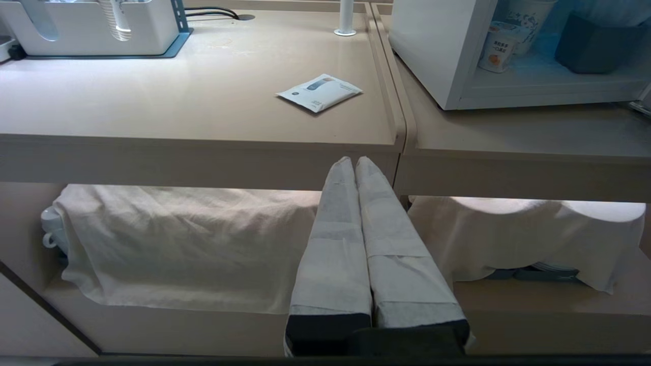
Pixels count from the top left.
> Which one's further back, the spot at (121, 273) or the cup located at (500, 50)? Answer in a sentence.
The spot at (121, 273) is deeper.
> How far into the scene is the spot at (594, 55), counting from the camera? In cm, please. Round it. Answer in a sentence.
The spot at (594, 55) sits about 52 cm away.
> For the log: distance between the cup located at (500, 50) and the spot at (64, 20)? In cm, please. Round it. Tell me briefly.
approx 79 cm
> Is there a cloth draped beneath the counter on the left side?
Yes, there is.
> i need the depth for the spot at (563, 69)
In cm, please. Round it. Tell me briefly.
Looks like 56 cm.
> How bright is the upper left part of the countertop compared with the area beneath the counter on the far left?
The countertop is brighter.
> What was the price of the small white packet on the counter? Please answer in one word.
Unknown
